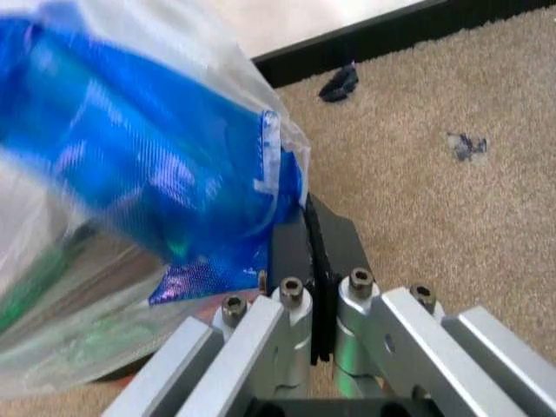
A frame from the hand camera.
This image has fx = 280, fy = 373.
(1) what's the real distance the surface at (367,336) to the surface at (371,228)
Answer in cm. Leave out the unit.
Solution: 27.6
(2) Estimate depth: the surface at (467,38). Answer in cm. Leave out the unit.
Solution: 39.8
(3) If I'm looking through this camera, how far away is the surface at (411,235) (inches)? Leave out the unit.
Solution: 12.8
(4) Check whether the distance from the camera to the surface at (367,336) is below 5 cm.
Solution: No
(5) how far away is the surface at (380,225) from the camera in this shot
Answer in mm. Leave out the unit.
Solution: 343
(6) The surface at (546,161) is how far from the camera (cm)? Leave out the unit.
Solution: 30.4
